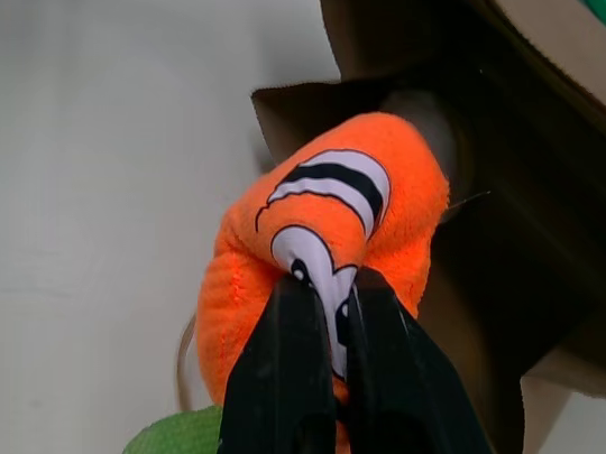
Q1. Which of the spot at (x=226, y=285) and the spot at (x=415, y=379) is the camera farther from?
A1. the spot at (x=226, y=285)

Q2. please estimate depth for the spot at (x=330, y=309)
No need to be exact.
A2. around 78mm

Q3. How far away from the viewer does the spot at (x=423, y=229) sit? No need to be exact.
A3. around 116mm

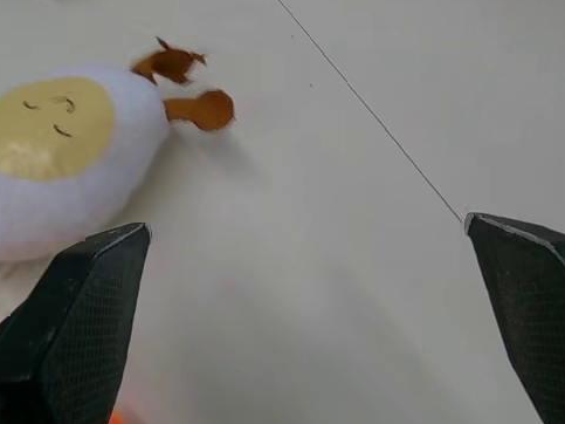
Q4. Which of the spot at (x=269, y=159) and the spot at (x=157, y=114) is the camera farther from?
A4. the spot at (x=269, y=159)

Q5. please estimate depth for the spot at (x=399, y=123)
No need to be exact.
A5. around 266mm

Q6. How far away from the viewer does the spot at (x=406, y=125) sit? No need to be exact.
A6. around 267mm

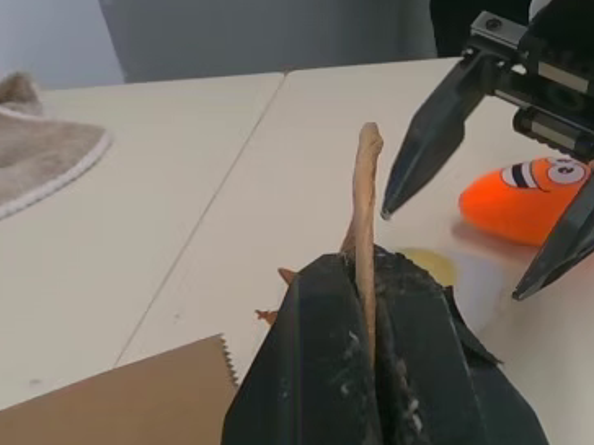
Q7. Which of the spot at (x=247, y=139) and the spot at (x=328, y=268) is the camera farther from?
A7. the spot at (x=247, y=139)

Q8. please estimate depth for the spot at (x=5, y=377)
No need to be exact.
A8. around 371mm

Q9. How far away from the viewer does the spot at (x=492, y=176) sit? No need to be exact.
A9. around 375mm

